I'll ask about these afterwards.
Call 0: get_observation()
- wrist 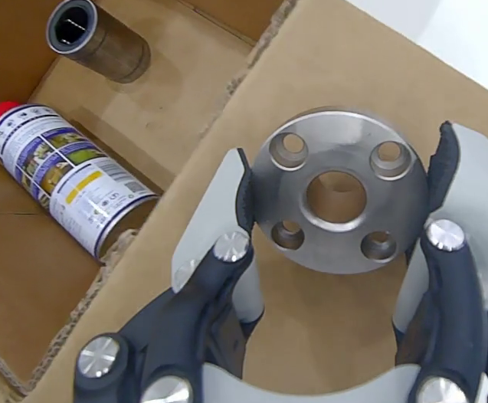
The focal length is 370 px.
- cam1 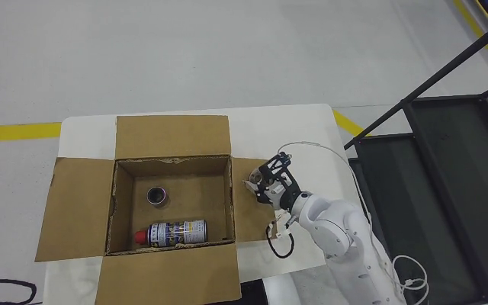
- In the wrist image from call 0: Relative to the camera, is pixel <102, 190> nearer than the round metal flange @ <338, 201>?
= No
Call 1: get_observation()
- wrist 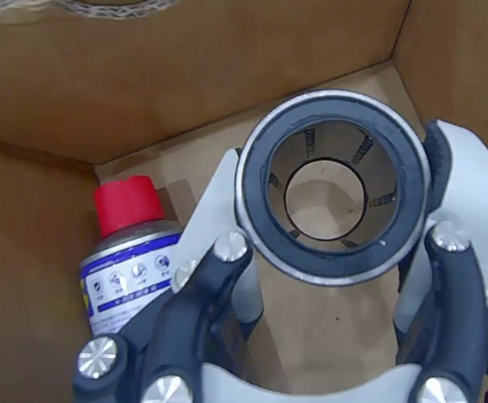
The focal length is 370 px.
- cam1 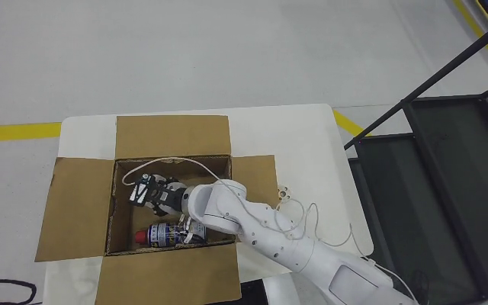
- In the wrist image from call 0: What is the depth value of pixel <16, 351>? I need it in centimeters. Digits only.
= 21
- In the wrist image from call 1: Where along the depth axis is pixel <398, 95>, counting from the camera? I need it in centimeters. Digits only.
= 23
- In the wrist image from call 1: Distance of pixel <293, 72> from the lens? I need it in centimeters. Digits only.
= 21
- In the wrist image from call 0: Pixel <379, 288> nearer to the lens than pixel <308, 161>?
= No
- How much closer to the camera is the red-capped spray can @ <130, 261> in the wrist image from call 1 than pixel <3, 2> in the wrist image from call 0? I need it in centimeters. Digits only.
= 15
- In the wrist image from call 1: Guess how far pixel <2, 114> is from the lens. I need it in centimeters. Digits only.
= 17
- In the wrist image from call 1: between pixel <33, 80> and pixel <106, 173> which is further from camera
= pixel <106, 173>
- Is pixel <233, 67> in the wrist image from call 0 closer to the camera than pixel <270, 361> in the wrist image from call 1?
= No
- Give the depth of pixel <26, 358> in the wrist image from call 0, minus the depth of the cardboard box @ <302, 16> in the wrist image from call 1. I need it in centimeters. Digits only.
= 5
